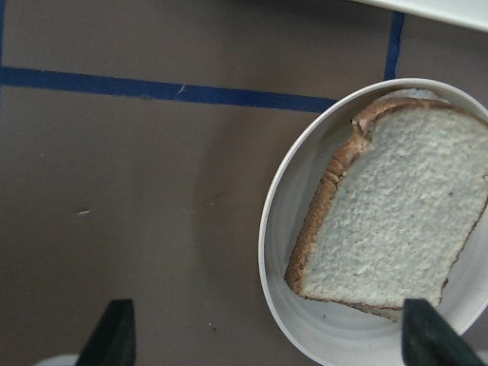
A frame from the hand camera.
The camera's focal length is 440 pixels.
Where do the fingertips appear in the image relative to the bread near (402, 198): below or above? Below.
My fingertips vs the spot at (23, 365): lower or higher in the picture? Higher.
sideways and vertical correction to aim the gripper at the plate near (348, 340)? Right: 68mm and down: 88mm.
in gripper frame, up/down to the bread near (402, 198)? Up: 18mm.
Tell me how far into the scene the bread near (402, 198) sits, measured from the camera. 264mm.
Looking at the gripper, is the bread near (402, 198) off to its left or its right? Right.
